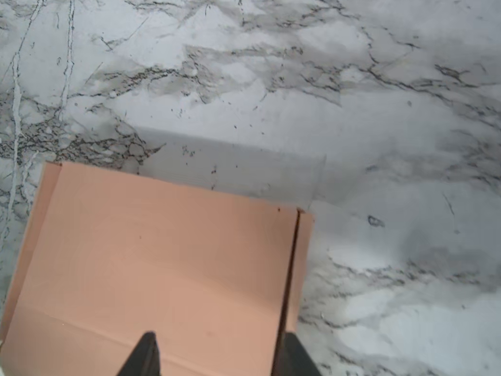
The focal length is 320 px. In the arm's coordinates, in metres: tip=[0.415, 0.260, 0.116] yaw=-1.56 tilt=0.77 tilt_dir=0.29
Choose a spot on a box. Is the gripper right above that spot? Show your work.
Box: pixel (152, 271)
Spot straight below the gripper: (250, 319)
Error right in the picture ≈ -0.049 m
Error up in the picture ≈ 0.021 m
Picture right, in the arm's axes = (cos(yaw), sin(yaw)) = (cos(-1.56), sin(-1.56)) = (0.011, -1.000)
Picture up, in the arm's axes = (-sin(yaw), cos(yaw)) = (1.000, 0.011)
Move = error right × picture right + error up × picture up = -0.049 × (0.011, -1.000) + 0.021 × (1.000, 0.011) = (0.020, 0.049) m
Goal = tip + move = (0.415, 0.260) + (0.020, 0.049) = (0.435, 0.309) m
Length of the move = √(0.020² + 0.049²) = 0.053 m
Lined up (within 0.02 m)? 0.053 ≥ 0.02, so no
